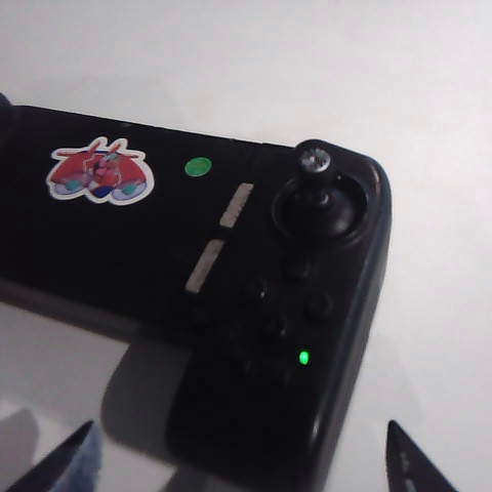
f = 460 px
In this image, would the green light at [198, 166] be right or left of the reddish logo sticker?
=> right
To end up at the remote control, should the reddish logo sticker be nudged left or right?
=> right
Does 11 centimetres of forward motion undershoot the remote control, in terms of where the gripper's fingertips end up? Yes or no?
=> No.
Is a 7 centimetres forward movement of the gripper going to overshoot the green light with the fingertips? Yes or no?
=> No.
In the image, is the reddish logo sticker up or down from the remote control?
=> up
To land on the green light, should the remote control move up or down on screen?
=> up
